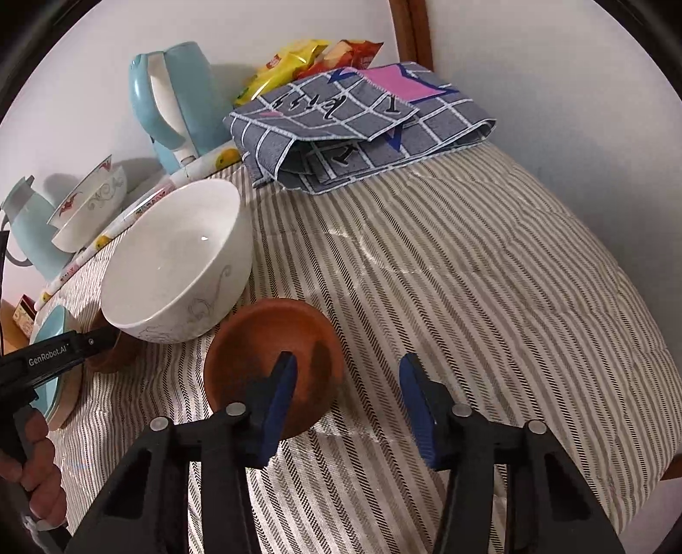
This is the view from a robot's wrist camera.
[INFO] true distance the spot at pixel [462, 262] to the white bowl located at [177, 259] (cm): 21.0
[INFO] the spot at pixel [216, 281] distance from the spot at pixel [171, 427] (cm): 7.8
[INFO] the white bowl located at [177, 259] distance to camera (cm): 18.2
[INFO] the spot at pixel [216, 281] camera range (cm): 12.4
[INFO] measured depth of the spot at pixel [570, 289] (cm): 13.1
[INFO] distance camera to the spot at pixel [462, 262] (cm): 16.0
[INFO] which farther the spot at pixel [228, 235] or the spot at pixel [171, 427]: spot at pixel [228, 235]
